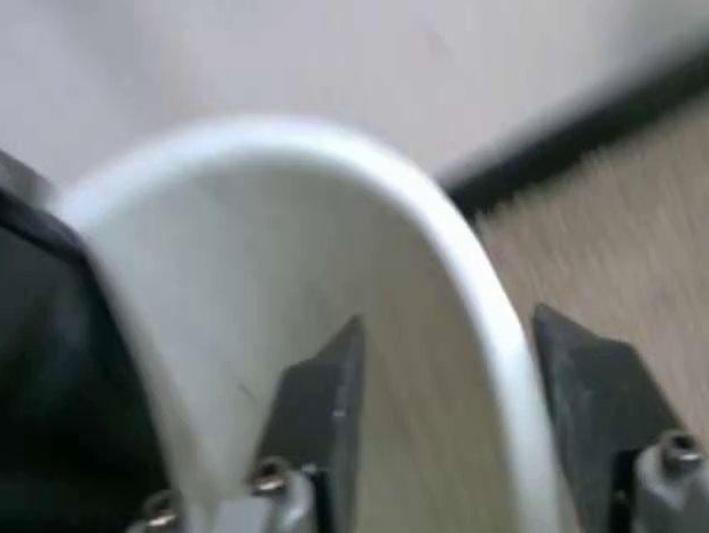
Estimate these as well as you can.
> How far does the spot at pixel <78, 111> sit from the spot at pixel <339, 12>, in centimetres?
18.9 cm
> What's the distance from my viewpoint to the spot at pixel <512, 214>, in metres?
0.502 m
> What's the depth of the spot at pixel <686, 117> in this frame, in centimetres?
47.7 cm
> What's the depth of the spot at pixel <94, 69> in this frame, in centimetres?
39.5 cm
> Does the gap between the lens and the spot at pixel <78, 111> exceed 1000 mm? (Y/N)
N
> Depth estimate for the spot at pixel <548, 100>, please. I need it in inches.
18.4 in
